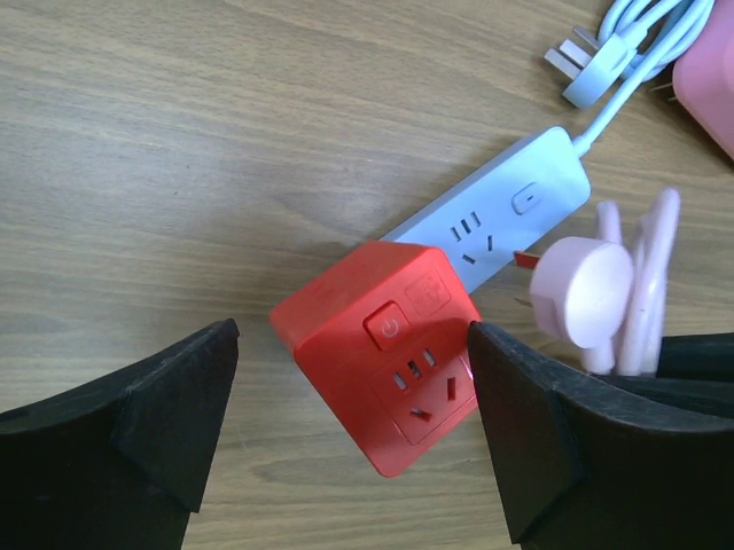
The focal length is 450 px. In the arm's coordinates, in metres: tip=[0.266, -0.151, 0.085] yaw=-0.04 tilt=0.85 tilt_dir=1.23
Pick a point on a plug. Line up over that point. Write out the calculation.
Plug: at (375, 331)
Spot straight below the gripper: (352, 330)
Gap right in the image ≈ 0.004 m
Gap up in the image ≈ 0.001 m
Image right, in the arm's axes = (cos(yaw), sin(yaw)) = (cos(-0.04), sin(-0.04)) = (0.999, -0.040)
Image up, in the arm's axes = (-sin(yaw), cos(yaw)) = (0.040, 0.999)
Move = gap right * image right + gap up * image up = 0.004 * (0.999, -0.040) + 0.001 * (0.040, 0.999) = (0.004, 0.001) m
New position = tip + move = (0.266, -0.151) + (0.004, 0.001) = (0.270, -0.150) m
Length of the move = sqrt(0.004^2 + 0.001^2) = 0.004 m
Lined up already (within 0.02 m)? 0.004 < 0.02, so yes
